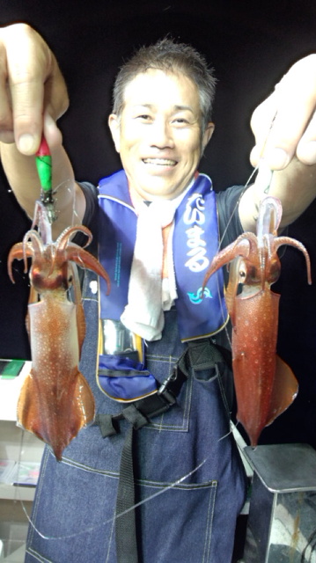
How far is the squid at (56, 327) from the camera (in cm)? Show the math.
Edge pixels: (40, 237), (55, 456)
True span ≈ 18.4 cm
Span in pixels = √((55 − 40)² + (456 − 237)²) = 220 px
Focal length ≈ 420 px
Distance = focal length × true span / span in pixels = 420 × 18.4 / 220 = 35.1 cm
